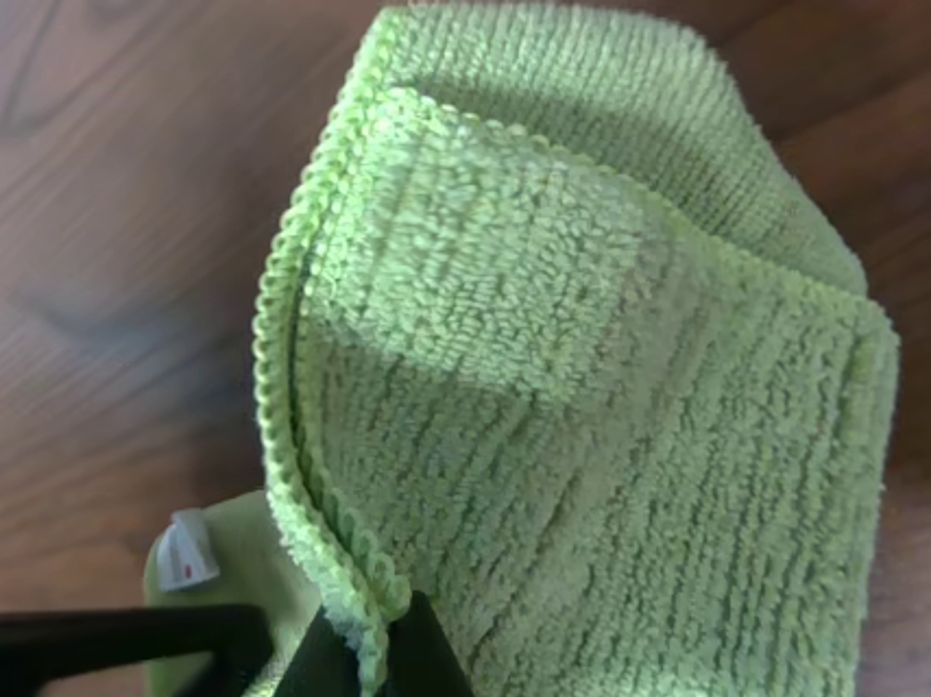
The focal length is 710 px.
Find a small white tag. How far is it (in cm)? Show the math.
Position in the image: (188, 567)
Opposite edges: (172, 524), (191, 584)
Size in the image = √((191 − 172)² + (584 − 524)²) = 63 px
Physical size ≈ 2.0 cm
Distance = focal length × physical size / size in the image = 710 × 2.0 / 63 = 22.5 cm
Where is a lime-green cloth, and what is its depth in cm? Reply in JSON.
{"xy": [576, 345], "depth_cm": 13.0}
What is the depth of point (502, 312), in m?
0.132
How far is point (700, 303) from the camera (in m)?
0.131
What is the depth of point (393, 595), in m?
0.086
